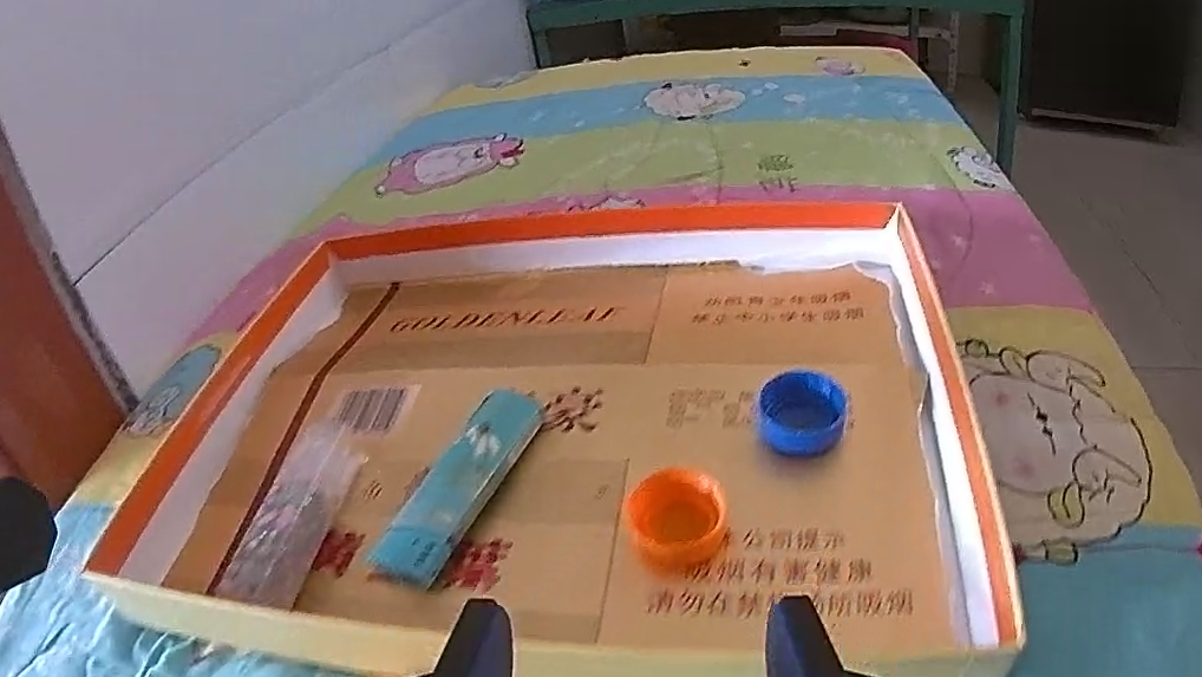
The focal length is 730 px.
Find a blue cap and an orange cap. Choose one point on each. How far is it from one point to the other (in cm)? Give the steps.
Blue cap: at (803, 410), depth ≈ 25.0 cm
Orange cap: at (677, 514), depth ≈ 22.7 cm
Difference across the image ≈ 5.6 cm
Depth difference = 25.0 - 22.7 = 2.3 cm
Straight-line distance = sqrt(difference across the image^2 + depth difference^2) = sqrt(5.6^2 + 2.3^2) = 6.1 cm
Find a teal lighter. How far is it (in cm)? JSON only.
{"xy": [455, 487], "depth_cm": 23.6}
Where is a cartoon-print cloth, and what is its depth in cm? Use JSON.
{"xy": [1066, 455], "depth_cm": 22.9}
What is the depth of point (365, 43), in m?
0.57
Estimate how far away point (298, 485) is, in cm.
23.6
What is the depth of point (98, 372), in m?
0.32
